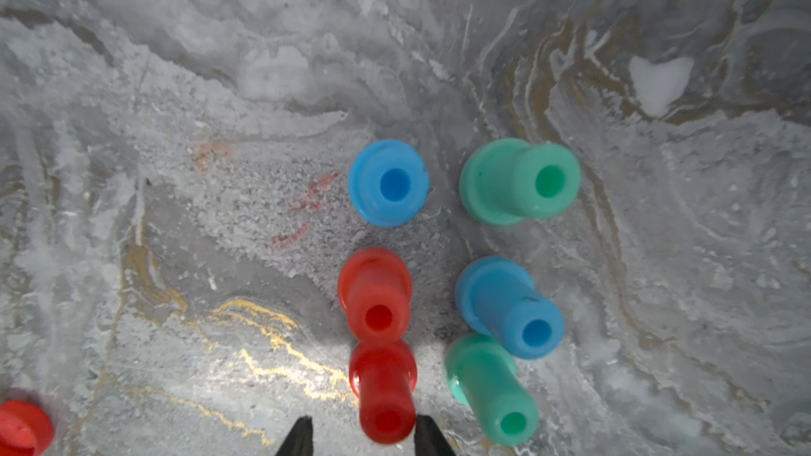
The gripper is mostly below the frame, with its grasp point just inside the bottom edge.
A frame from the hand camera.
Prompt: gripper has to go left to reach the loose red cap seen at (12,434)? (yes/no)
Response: yes

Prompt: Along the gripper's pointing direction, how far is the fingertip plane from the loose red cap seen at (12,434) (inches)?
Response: around 0.8 in

